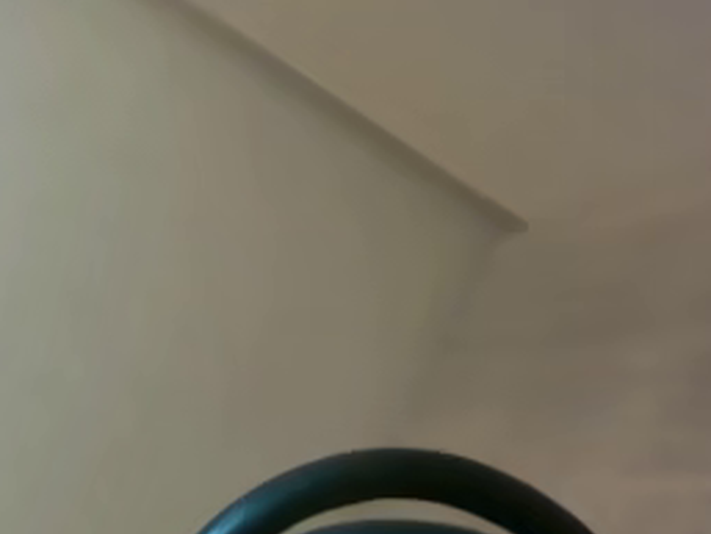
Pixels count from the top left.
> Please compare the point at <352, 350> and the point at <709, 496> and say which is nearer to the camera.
the point at <709, 496>
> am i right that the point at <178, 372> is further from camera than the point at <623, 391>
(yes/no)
yes
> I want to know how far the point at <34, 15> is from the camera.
approximately 92.9 cm
